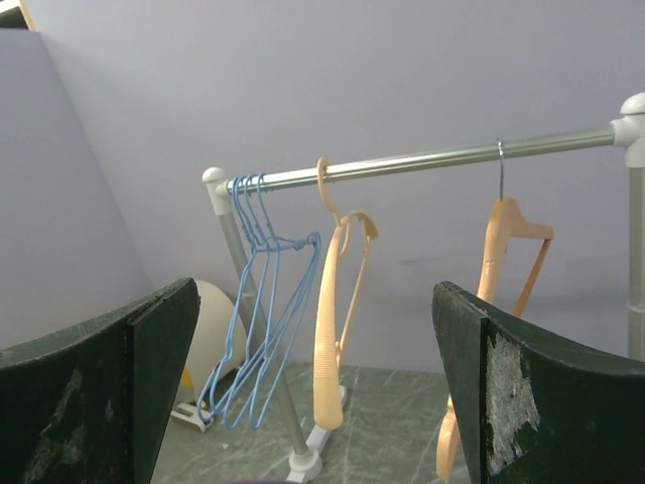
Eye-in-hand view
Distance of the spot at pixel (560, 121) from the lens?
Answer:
~61.6 cm.
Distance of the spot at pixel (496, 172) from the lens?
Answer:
~67.6 cm.
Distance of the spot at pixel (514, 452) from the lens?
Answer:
~8.3 cm.
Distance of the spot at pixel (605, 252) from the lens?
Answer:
~66.5 cm.
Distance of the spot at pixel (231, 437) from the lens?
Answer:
~82.9 cm.
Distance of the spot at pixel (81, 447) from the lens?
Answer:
~8.0 cm.
